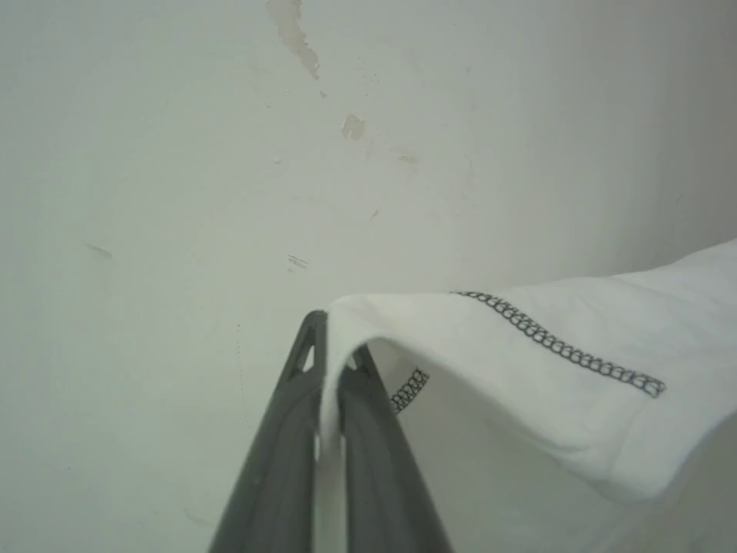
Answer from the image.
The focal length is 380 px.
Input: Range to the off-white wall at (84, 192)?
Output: 18.8cm
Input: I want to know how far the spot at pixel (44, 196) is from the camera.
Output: 18.0cm
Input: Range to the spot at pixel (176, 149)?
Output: 20.3cm
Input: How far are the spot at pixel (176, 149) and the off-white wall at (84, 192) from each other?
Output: 5.3cm
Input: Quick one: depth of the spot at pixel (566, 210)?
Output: 31.3cm
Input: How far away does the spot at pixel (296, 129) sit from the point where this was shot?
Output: 23.1cm
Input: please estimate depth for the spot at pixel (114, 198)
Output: 19.4cm
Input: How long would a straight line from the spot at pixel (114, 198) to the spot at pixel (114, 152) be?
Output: 2.5cm
